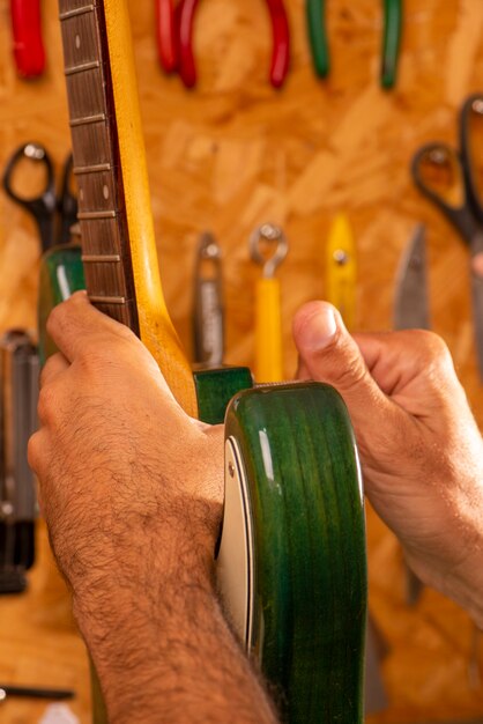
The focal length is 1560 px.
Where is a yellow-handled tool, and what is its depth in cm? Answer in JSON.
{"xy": [268, 302], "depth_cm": 104.1}
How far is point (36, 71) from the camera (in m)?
0.997
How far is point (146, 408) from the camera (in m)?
0.622
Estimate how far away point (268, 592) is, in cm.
58.5
